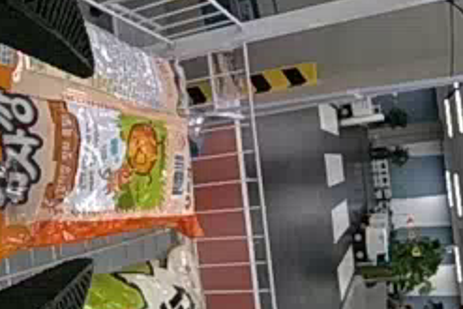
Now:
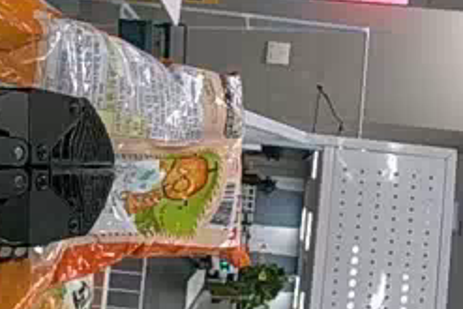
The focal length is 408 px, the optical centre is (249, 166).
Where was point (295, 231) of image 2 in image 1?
[442, 198]
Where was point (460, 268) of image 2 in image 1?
out of view
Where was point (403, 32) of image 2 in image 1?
out of view
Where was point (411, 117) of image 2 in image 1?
out of view
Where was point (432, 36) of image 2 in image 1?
out of view
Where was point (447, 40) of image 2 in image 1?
out of view
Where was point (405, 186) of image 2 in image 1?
out of view
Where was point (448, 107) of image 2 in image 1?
out of view
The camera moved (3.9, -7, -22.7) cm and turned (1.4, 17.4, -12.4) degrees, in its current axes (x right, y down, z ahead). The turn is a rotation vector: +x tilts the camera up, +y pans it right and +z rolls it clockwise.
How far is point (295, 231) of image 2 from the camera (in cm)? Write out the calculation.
In image 1: (442, 198)
Lens distortion: small
Without the rotation = (442, 198) rotated by (-1.4, -17.4, 12.4) degrees = (296, 230)
Parallax in x = 296 − 295 = 1 px, too small to triangulate
Estimated depth ≈ 995.9 cm
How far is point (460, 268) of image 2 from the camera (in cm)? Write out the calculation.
In image 1: out of view, so can't triangulate
Estimated depth ≈ 302.1 cm
